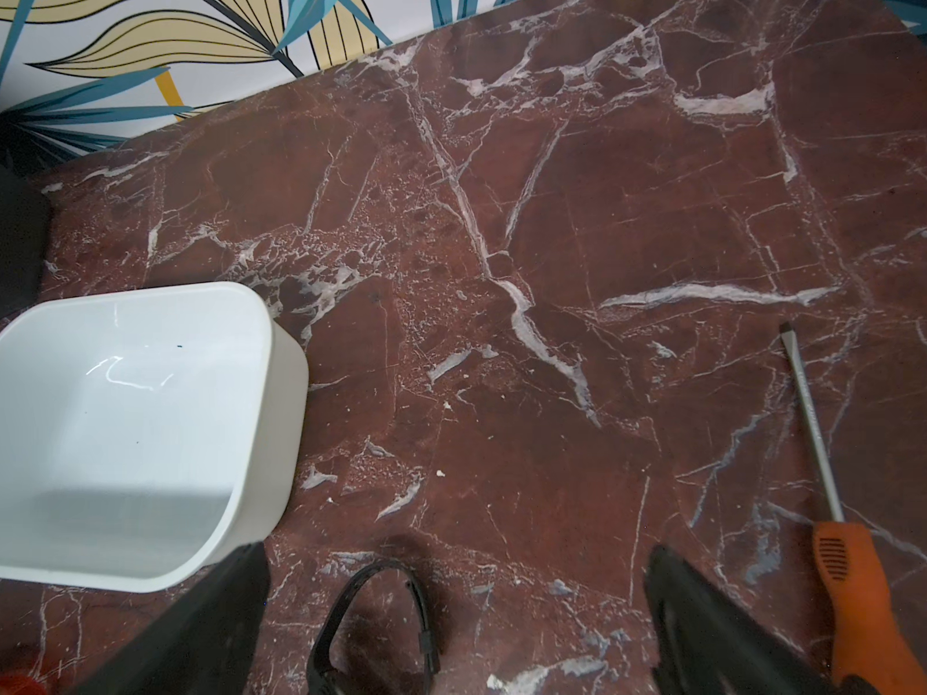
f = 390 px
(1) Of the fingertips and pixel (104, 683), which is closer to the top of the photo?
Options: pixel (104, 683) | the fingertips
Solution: the fingertips
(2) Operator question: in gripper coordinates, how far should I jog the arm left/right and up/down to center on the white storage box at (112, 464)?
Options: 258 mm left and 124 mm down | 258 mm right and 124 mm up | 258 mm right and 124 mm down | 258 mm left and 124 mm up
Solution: 258 mm left and 124 mm down
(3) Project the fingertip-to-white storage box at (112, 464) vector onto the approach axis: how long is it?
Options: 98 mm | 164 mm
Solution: 164 mm
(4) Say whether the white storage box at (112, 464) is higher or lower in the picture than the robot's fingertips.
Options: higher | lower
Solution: higher
